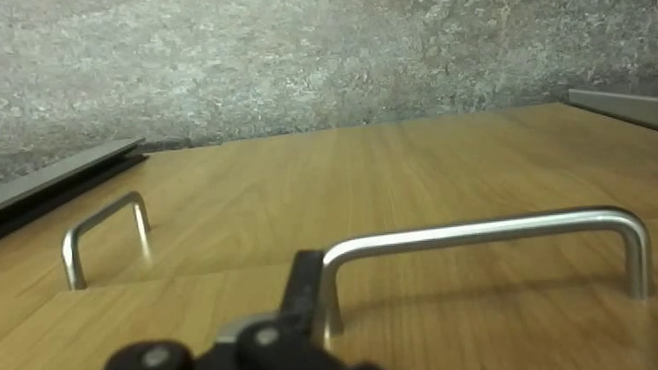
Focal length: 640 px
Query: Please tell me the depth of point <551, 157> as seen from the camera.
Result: 19.6 inches.
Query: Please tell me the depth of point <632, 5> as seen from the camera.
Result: 34.9 inches.
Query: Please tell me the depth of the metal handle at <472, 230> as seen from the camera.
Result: 8.0 inches.
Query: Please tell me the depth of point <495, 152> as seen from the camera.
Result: 21.8 inches.
